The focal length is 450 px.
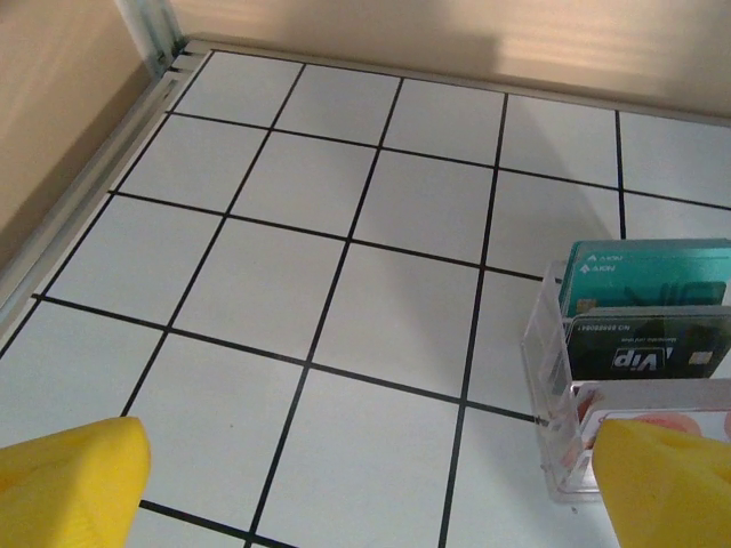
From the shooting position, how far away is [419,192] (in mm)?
362

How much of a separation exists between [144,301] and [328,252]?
0.437ft

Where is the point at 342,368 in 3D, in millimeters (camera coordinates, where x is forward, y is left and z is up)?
(287, 13, -58)

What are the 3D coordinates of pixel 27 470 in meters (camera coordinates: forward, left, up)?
(0.069, 0.051, -0.030)

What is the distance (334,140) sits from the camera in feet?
1.292

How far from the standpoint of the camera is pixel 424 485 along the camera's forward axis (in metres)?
0.252

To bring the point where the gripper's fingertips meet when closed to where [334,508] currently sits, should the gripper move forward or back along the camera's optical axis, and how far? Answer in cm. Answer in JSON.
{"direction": "forward", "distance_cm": 15.2}

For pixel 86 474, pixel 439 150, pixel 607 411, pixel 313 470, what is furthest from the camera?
pixel 439 150

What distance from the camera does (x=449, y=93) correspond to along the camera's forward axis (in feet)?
1.393

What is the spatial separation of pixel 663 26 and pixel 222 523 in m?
0.497

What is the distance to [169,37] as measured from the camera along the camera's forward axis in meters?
0.489

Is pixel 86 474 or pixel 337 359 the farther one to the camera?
pixel 337 359

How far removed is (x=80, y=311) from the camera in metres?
0.311

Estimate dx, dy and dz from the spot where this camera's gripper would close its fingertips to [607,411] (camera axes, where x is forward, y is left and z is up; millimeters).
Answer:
(122, -116, -31)

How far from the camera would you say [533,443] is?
26.2cm

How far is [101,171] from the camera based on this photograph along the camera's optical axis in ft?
1.247

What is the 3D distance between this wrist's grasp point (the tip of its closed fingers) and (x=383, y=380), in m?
0.192

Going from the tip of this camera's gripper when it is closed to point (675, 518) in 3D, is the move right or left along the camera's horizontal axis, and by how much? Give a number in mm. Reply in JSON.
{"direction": "right", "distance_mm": 49}

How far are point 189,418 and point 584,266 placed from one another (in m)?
0.244

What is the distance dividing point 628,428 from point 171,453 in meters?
0.252

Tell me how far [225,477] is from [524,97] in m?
0.398

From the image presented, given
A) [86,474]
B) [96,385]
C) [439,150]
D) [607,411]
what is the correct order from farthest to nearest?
[439,150] > [96,385] > [607,411] > [86,474]

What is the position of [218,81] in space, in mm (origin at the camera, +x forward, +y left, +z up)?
(439, 141, 191)

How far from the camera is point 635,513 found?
8.2 cm

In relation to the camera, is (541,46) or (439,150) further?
(541,46)

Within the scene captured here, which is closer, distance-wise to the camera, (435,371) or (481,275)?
(435,371)

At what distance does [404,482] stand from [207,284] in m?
0.186
